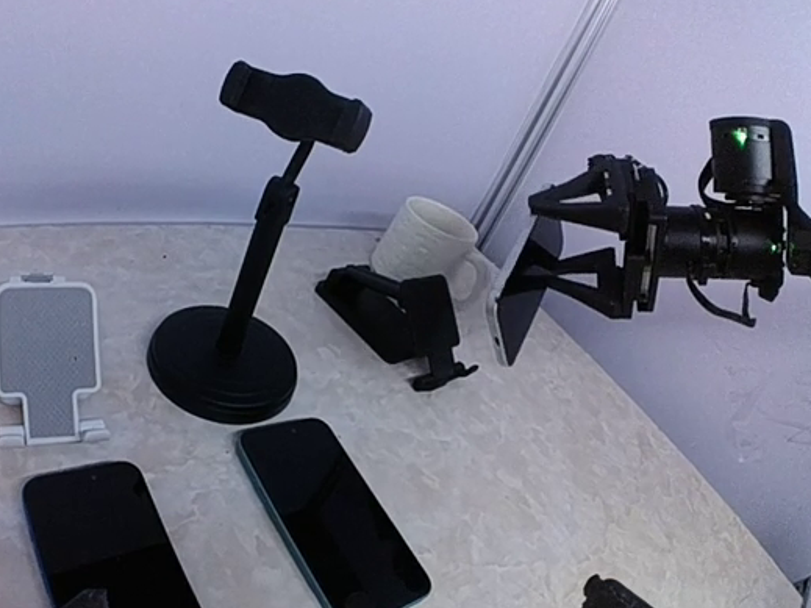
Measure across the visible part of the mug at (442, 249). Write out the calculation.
Actual span ≈ 11.5 cm
Opposite edges: (388, 230), (490, 267)
Span in the image = √((490 − 388)² + (267 − 230)²) = 109 px
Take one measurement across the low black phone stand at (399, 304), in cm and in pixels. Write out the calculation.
Actual span ≈ 14.6 cm
Opposite edges: (361, 266), (469, 374)
Span in the image = √((469 − 361)² + (374 − 266)²) = 153 px
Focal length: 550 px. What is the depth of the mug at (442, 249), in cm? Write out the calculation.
Depth = focal length × actual span ÷ span in the image = 550 × 11.5 ÷ 109 = 58.0 cm
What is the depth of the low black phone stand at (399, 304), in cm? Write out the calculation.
Depth = focal length × actual span ÷ span in the image = 550 × 14.6 ÷ 153 = 52.5 cm
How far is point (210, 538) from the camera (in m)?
0.293
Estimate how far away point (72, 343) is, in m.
0.304
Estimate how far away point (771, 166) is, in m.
0.294
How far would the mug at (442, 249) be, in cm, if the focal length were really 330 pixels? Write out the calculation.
Depth = focal length × actual span ÷ span in the image = 330 × 11.5 ÷ 109 = 34.8 cm
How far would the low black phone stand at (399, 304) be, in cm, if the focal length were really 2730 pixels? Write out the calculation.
Depth = focal length × actual span ÷ span in the image = 2730 × 14.6 ÷ 153 = 260.5 cm
